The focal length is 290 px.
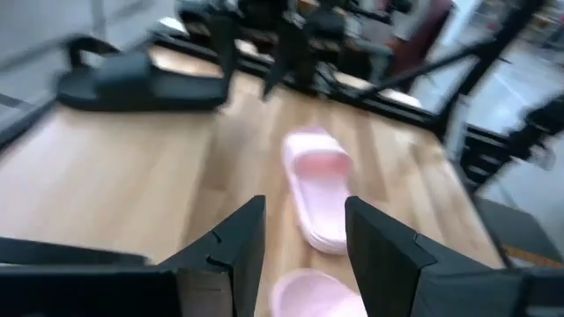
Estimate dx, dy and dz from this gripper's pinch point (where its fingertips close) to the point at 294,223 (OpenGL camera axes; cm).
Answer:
(0.5, -6.8, -29.2)

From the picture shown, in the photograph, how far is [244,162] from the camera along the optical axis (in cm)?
46.1

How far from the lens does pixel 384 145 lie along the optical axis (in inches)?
24.50

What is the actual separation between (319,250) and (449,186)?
0.36 meters

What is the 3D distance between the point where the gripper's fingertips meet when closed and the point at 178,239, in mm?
222

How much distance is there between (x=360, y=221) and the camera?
0.09 m

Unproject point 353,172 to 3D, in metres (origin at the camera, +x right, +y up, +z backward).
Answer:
(0.128, -0.020, -0.523)

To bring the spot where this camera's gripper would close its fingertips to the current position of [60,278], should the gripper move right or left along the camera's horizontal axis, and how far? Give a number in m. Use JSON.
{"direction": "left", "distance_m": 0.037}

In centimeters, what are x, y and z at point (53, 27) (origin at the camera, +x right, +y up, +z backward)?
(-179.1, 103.7, -219.5)

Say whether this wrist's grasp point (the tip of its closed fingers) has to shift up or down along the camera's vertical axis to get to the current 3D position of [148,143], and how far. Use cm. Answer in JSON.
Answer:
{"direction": "up", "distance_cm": 4.3}

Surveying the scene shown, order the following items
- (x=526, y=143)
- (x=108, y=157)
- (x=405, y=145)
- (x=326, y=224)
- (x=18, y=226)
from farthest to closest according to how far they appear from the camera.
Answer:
(x=526, y=143), (x=405, y=145), (x=326, y=224), (x=108, y=157), (x=18, y=226)

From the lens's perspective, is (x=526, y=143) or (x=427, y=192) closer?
(x=427, y=192)

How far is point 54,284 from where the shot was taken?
0.114 feet

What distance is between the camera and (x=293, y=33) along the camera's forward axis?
31.0 centimetres

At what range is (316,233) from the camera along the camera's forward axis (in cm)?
37.0

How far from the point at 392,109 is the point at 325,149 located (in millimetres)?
372

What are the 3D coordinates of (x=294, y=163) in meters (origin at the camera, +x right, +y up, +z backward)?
(0.017, -0.003, -0.435)

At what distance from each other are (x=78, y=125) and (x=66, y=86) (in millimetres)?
75

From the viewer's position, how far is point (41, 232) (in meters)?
0.26

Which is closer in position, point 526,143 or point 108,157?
point 108,157

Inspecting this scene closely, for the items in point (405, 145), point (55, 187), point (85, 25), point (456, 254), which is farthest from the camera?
point (85, 25)

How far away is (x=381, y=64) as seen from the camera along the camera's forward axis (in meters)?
0.35

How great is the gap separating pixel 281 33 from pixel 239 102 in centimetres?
29.3

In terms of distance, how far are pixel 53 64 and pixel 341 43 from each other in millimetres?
2291

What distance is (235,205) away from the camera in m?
0.40

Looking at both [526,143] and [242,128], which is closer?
[242,128]

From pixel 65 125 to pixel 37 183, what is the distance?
9.8cm
